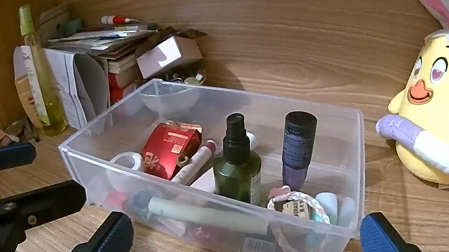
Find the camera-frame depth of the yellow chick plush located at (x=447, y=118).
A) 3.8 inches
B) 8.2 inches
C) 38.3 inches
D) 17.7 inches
B) 8.2 inches
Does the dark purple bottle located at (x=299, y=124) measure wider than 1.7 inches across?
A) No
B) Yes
A) No
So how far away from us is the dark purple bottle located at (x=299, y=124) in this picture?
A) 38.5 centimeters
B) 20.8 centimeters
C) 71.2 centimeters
B) 20.8 centimeters
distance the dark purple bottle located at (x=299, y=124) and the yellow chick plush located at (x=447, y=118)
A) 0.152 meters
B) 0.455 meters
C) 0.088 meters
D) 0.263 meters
A) 0.152 meters
